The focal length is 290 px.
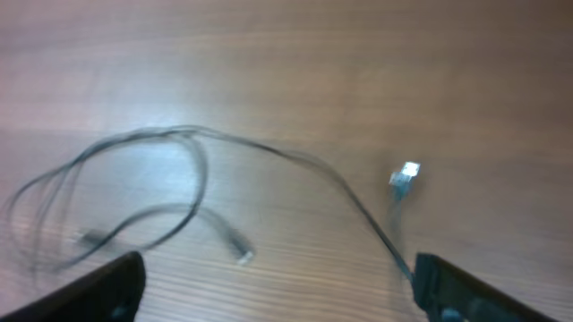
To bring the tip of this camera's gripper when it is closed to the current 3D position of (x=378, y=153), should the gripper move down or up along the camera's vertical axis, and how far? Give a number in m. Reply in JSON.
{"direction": "up", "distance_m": 0.042}

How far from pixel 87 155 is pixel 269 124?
0.268 meters

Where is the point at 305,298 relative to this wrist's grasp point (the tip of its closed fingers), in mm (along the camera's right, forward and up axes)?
(23, 206, -109)

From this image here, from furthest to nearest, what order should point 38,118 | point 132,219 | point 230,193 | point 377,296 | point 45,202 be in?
point 38,118 > point 45,202 > point 132,219 > point 230,193 > point 377,296

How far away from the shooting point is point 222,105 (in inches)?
14.33

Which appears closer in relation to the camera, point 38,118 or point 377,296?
point 377,296

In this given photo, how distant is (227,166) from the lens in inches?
13.71

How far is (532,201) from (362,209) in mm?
153

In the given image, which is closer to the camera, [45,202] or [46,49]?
[45,202]

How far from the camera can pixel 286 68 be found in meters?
0.351

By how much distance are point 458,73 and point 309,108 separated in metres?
0.160

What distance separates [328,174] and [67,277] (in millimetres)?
367

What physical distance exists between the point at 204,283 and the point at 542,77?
0.412 m

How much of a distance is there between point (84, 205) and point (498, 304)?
459mm

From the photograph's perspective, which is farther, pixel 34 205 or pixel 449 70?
pixel 34 205

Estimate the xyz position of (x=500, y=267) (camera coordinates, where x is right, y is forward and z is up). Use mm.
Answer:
(199, 264, -99)

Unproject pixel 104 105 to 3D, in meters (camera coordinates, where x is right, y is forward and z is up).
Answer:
(-0.257, 0.412, 0.079)

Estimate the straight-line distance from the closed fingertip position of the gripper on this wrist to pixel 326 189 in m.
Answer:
0.225

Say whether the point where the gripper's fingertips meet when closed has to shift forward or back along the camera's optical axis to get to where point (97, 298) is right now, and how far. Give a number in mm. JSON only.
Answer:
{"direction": "back", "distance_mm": 25}

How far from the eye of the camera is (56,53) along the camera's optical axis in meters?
0.455

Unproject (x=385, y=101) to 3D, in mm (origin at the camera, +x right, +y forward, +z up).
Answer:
(111, 315, 64)

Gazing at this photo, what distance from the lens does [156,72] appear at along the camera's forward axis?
1.311 feet

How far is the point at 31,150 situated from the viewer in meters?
0.433

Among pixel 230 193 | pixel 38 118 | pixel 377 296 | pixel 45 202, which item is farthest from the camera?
pixel 38 118

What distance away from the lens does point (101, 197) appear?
0.387m

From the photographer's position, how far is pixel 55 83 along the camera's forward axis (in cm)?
44.5

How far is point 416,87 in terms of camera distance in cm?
30.9
